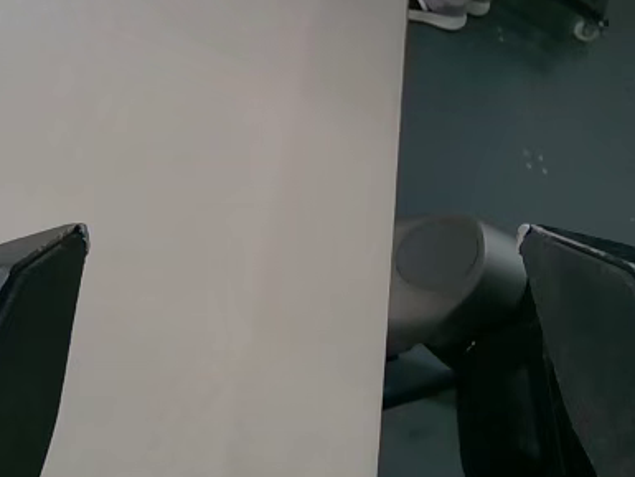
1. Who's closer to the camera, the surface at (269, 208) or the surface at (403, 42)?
The surface at (269, 208).
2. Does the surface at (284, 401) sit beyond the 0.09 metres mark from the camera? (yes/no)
Yes.
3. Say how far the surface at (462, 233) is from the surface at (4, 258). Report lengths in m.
Around 0.393 metres.
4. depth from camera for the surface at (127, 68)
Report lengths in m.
Around 0.250 metres.
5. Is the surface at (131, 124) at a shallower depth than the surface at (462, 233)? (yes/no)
Yes.
